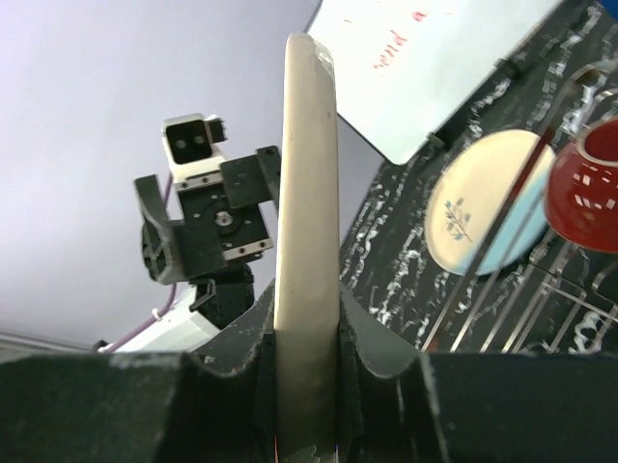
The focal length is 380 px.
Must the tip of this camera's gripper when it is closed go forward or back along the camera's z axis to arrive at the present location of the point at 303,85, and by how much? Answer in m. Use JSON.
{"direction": "back", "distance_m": 0.054}

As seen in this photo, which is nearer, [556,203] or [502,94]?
[556,203]

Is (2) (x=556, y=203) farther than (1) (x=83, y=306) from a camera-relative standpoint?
No

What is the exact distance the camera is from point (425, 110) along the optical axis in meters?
0.640

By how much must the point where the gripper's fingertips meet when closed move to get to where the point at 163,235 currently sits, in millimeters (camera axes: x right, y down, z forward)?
(-109, -19, 130)

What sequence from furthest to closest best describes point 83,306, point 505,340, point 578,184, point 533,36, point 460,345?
point 83,306 > point 533,36 > point 460,345 > point 505,340 > point 578,184

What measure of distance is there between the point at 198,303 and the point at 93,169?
422 mm

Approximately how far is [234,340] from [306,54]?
0.075m

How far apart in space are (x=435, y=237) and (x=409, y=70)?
281 millimetres

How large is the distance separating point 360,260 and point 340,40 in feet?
1.336

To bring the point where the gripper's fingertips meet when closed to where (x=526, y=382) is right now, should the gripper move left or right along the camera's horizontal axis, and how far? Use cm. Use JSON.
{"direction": "right", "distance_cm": 2.0}

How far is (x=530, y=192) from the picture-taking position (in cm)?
45.1

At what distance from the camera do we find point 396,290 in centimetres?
62.7

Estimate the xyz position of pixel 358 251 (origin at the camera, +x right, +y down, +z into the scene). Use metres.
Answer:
(0.095, 0.032, 0.781)

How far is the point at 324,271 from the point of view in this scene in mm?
87

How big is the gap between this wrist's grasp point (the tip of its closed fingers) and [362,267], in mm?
604

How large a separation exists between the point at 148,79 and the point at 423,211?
0.542 metres

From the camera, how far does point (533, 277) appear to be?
1.382ft

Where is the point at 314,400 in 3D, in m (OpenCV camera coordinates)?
(0.000, 0.036, 0.083)

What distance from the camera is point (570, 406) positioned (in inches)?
1.21

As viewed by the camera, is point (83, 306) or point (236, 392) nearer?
point (236, 392)

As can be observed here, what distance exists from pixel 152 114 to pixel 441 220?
1.799 ft

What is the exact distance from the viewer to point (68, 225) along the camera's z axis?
720 millimetres

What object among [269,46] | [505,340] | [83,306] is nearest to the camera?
[505,340]

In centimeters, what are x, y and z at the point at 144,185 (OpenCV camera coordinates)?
(-15.0, -4.4, 33.5)

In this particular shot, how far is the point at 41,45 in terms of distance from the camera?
24.37 inches

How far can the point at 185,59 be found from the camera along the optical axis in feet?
2.238
